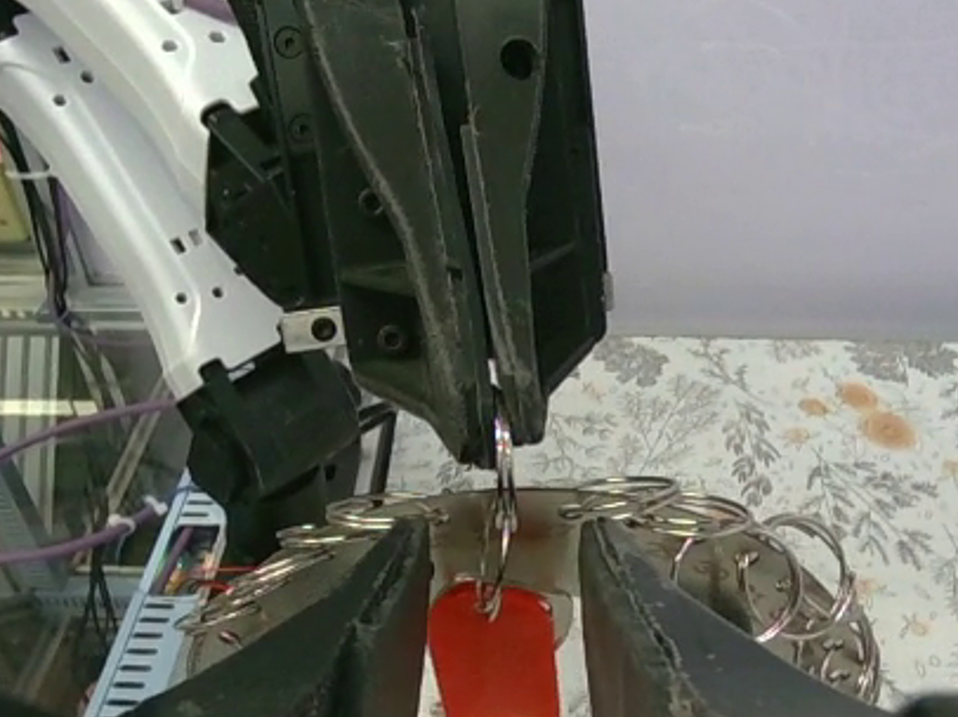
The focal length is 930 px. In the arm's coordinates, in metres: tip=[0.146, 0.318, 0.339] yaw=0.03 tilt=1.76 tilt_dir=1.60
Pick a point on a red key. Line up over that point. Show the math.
Red key: at (494, 663)
Going straight down, the gripper lands at: (506, 595)
Error right in the picture ≈ -0.002 m
Error up in the picture ≈ -0.006 m
Picture right, in the arm's axes = (cos(yaw), sin(yaw)) = (cos(0.03), sin(0.03)) = (1.000, 0.030)
Picture up, in the arm's axes = (-sin(yaw), cos(yaw)) = (-0.030, 1.000)
Move = error right × picture right + error up × picture up = -0.002 × (1.000, 0.030) + (-0.006) × (-0.030, 1.000) = (-0.002, -0.006) m
Goal = tip + move = (0.146, 0.318) + (-0.002, -0.006) = (0.144, 0.312) m
Distance to move = √((-0.002)² + (-0.006)²) = 0.006 m
Lined up already (within 0.02 m)? 0.006 < 0.02, so yes
